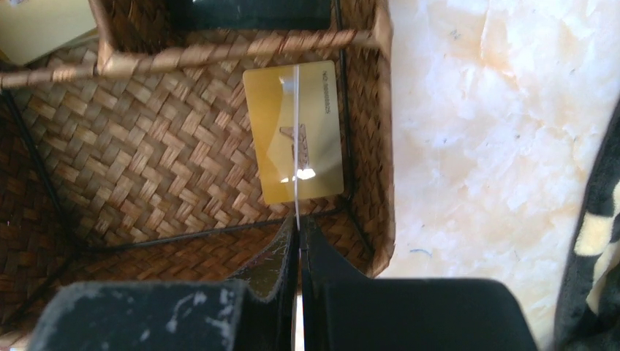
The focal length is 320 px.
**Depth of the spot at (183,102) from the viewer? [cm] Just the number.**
18.9

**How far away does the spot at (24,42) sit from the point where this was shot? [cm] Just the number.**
16.8

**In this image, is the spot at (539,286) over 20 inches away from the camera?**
No.

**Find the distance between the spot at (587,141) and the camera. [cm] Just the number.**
23.1

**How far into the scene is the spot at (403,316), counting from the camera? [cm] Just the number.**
3.1

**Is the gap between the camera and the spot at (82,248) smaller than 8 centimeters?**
No.

